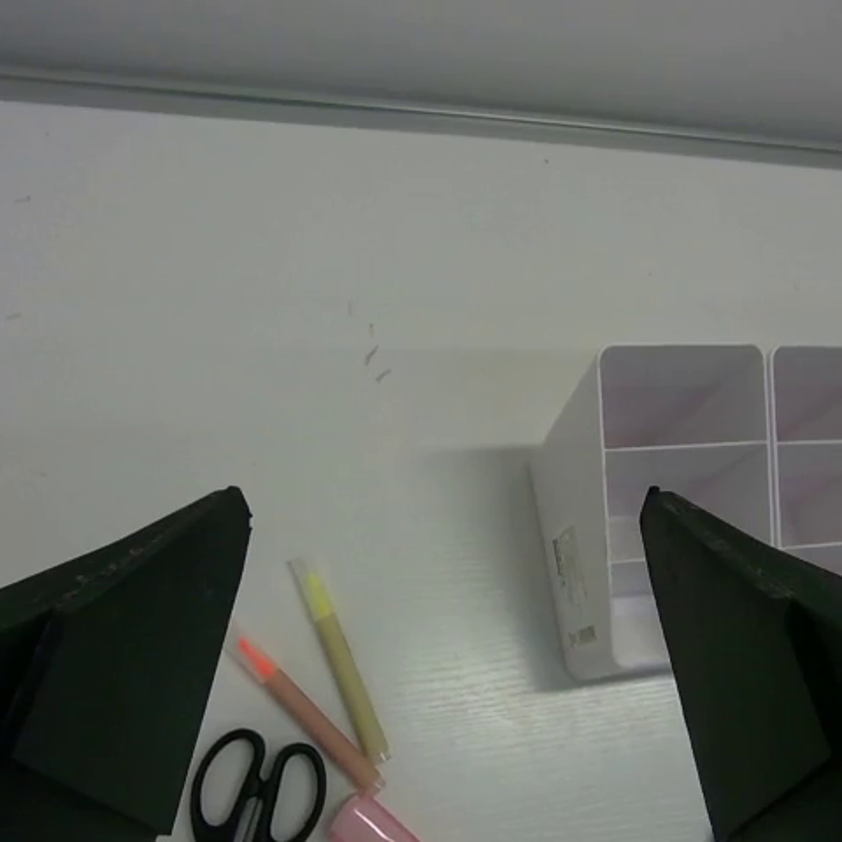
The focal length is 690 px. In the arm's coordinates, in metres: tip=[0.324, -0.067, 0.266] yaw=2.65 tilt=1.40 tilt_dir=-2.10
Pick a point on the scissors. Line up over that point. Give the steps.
Scissors: at (258, 788)
Spot straight below the gripper: (363, 694)
Error right in the picture ≈ -0.048 m
Error up in the picture ≈ -0.045 m
Picture right, in the arm's axes = (cos(yaw), sin(yaw)) = (cos(2.65), sin(2.65)) = (-0.882, 0.472)
Picture up, in the arm's axes = (-sin(yaw), cos(yaw)) = (-0.472, -0.882)
Move = error right × picture right + error up × picture up = -0.048 × (-0.882, 0.472) + (-0.045) × (-0.472, -0.882) = (0.064, 0.017) m
New position = tip + move = (0.324, -0.067) + (0.064, 0.017) = (0.388, -0.050) m
Distance to move = √(0.064² + 0.017²) = 0.066 m
Already lined up (within 0.02 m)? 0.066 ≥ 0.02, so no
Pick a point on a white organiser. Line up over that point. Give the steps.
White organiser: at (800, 451)
Spot straight below the gripper: (363, 694)
Error right in the picture ≈ 0.216 m
Error up in the picture ≈ 0.110 m
Picture right, in the arm's axes = (cos(yaw), sin(yaw)) = (cos(2.65), sin(2.65)) = (-0.882, 0.472)
Picture up, in the arm's axes = (-sin(yaw), cos(yaw)) = (-0.472, -0.882)
Move = error right × picture right + error up × picture up = 0.216 × (-0.882, 0.472) + 0.110 × (-0.472, -0.882) = (-0.242, 0.005) m
New position = tip + move = (0.324, -0.067) + (-0.242, 0.005) = (0.082, -0.062) m
Distance to move = √((-0.242)² + 0.005²) = 0.242 m
Already lined up (within 0.02 m)? 0.242 ≥ 0.02, so no
